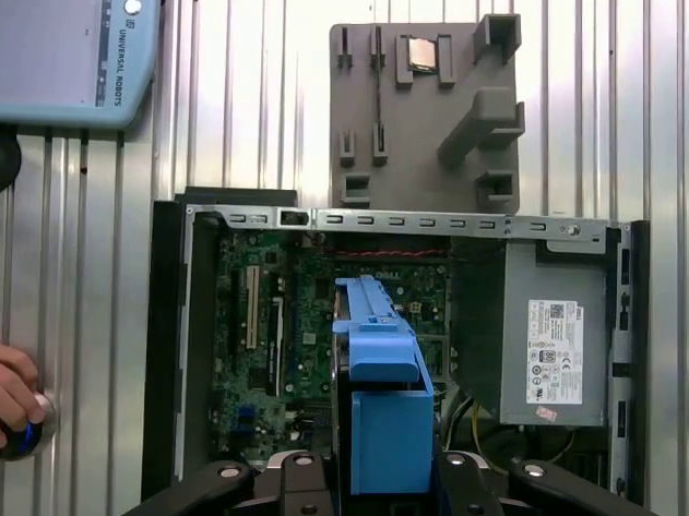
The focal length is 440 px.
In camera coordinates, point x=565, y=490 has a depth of 10 cm.
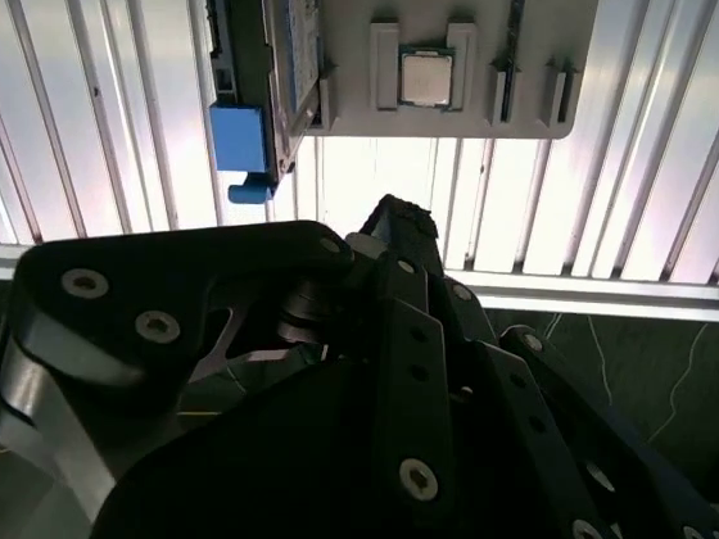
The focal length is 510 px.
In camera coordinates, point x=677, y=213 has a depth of 38 cm.
